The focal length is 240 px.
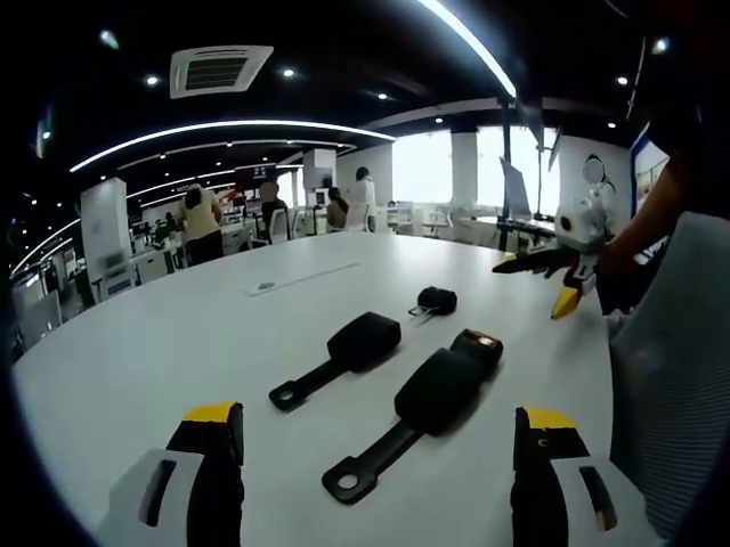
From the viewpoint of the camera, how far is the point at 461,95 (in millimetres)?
2612

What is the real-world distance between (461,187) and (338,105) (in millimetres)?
2513

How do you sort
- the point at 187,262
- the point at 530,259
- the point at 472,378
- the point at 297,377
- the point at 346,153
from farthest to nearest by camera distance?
the point at 346,153, the point at 187,262, the point at 530,259, the point at 297,377, the point at 472,378

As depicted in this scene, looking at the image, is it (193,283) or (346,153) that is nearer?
(193,283)

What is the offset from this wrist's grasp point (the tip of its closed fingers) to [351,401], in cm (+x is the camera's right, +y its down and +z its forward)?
(-2.6, 4.2, 8.8)

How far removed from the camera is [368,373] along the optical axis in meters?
0.240

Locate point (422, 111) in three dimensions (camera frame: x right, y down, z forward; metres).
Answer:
(0.798, -3.129, 3.274)

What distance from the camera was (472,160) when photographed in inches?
127.87

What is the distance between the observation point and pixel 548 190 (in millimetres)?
2551

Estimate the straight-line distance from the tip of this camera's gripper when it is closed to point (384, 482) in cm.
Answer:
7.5

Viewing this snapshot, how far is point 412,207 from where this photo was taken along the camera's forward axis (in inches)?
146.31

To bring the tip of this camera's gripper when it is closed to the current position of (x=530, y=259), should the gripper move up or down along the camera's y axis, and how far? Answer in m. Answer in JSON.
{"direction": "up", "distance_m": 0.107}

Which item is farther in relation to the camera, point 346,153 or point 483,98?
point 346,153

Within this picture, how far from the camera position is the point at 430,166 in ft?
12.486

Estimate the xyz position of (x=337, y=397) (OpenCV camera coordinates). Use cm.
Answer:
(-3.7, 9.9, 20.9)

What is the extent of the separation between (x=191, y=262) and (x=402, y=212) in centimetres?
312.1

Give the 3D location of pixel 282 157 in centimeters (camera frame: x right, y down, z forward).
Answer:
(-233.6, -331.2, 499.1)

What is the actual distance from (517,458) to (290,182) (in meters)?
5.923

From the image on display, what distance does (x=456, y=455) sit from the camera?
0.144 meters

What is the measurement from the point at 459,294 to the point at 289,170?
19.106 feet

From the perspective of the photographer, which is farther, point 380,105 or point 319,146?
point 319,146

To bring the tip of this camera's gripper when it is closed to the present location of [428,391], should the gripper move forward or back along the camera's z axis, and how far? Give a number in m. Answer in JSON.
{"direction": "forward", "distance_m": 0.059}

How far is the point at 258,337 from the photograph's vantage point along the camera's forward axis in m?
0.297

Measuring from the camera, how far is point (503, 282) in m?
0.465

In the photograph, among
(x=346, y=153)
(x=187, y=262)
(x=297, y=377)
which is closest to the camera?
(x=297, y=377)

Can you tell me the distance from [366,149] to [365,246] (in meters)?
4.944

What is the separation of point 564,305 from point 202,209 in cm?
244.6
